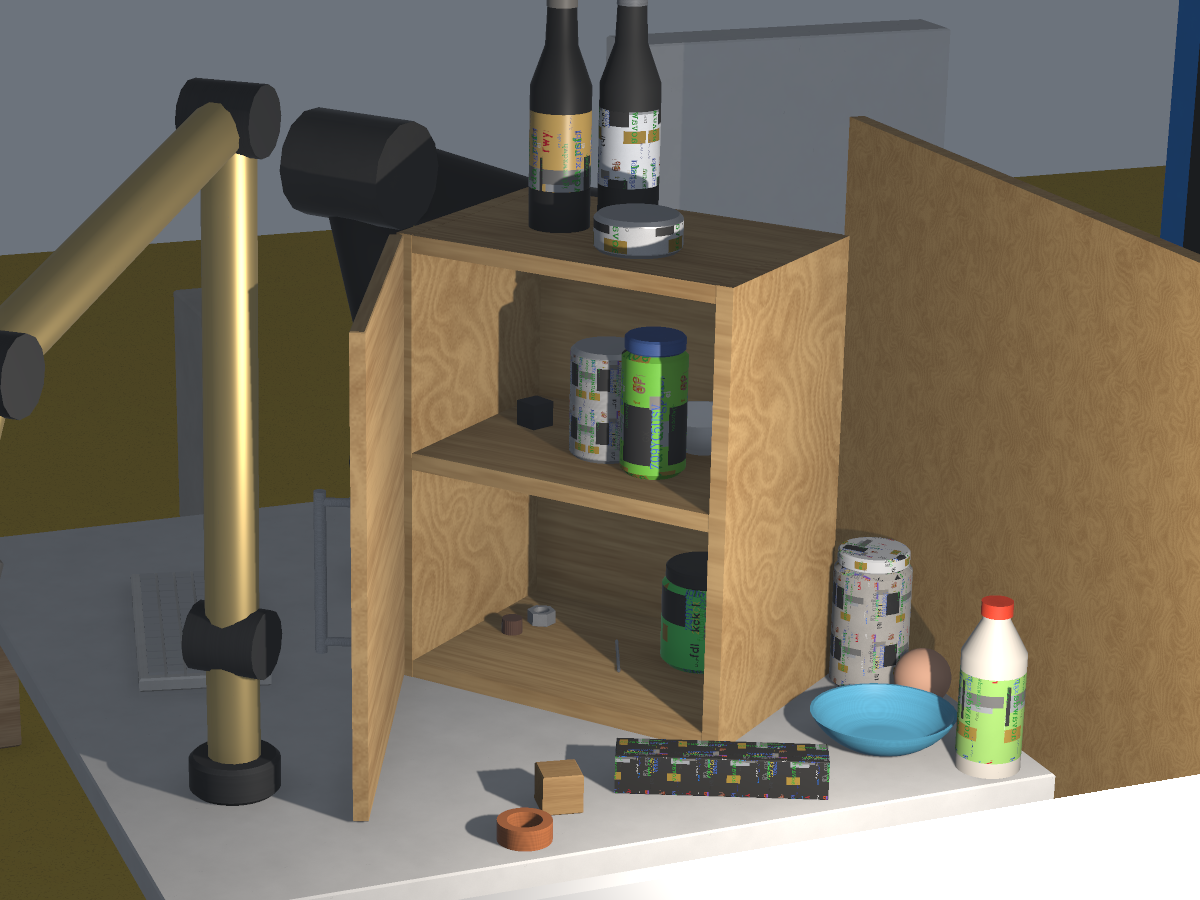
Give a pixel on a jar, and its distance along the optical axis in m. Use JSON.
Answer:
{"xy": [870, 610], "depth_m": 2.853}

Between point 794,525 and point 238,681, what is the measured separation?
56.9cm

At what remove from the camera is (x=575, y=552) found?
120.47 inches

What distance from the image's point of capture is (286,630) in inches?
118.98

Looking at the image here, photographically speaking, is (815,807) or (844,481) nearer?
(815,807)

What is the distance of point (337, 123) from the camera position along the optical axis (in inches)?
114.62

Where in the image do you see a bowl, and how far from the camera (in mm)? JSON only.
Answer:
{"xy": [883, 718], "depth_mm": 2814}

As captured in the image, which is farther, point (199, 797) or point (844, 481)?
point (844, 481)

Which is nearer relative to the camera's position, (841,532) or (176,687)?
(176,687)

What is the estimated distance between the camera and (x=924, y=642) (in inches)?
138.22

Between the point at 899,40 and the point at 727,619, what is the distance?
350.9cm

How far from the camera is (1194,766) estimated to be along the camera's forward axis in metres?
2.988

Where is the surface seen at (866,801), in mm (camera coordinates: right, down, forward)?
(243, 321, 2648)

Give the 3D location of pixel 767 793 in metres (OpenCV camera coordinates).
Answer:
(0.153, 0.314, 2.648)

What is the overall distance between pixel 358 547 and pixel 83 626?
624 millimetres

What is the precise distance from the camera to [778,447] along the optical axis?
2742 mm

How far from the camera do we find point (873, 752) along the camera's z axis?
2720 millimetres

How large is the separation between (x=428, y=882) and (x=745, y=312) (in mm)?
587

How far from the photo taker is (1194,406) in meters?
2.920
